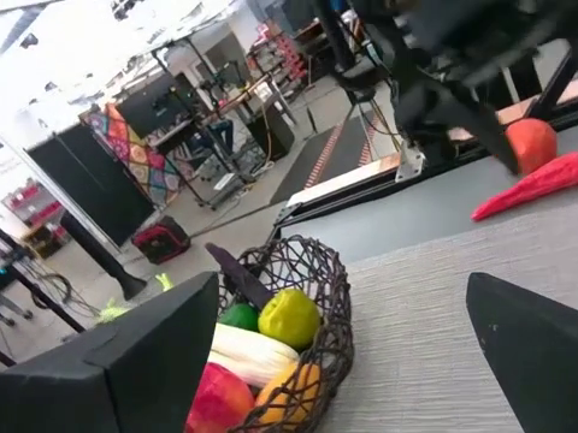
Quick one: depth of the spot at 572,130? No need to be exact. 53 cm
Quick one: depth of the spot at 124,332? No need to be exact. 7 cm
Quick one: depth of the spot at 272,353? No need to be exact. 44 cm
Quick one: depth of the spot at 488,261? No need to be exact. 44 cm
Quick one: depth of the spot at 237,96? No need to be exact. 449 cm
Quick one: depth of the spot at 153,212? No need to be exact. 476 cm
